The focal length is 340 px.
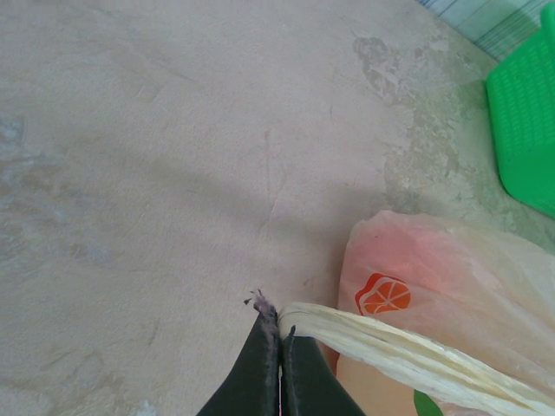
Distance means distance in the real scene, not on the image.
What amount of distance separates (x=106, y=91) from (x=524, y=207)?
18.84 inches

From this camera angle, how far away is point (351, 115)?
12.22 inches

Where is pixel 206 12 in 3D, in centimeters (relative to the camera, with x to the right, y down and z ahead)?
(-5.3, -15.1, 26.2)

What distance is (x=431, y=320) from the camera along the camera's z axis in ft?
0.593

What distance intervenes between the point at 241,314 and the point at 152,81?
16.1 centimetres

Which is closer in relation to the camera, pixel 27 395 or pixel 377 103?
pixel 27 395

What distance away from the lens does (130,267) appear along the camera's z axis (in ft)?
0.601

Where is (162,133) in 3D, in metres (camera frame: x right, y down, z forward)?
(-0.071, -0.046, 0.215)

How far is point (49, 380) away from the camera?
153 millimetres

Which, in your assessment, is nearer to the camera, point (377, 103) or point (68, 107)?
point (68, 107)

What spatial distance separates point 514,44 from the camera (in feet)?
1.763

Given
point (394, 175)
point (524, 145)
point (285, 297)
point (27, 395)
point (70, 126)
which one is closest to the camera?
point (27, 395)

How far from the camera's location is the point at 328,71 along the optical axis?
0.312 meters

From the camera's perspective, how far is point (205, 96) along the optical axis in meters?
0.239

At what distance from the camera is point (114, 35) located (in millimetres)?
218

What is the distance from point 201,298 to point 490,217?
1.117 feet

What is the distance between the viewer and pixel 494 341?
165mm

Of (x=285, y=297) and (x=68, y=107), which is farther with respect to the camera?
(x=285, y=297)

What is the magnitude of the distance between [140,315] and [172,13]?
21.0 centimetres

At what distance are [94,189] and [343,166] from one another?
18.9 cm

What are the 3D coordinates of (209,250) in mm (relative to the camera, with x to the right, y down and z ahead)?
(-40, 27, 208)

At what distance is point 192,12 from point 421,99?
0.261 meters

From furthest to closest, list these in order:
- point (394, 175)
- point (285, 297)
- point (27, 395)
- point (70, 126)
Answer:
point (394, 175), point (285, 297), point (70, 126), point (27, 395)
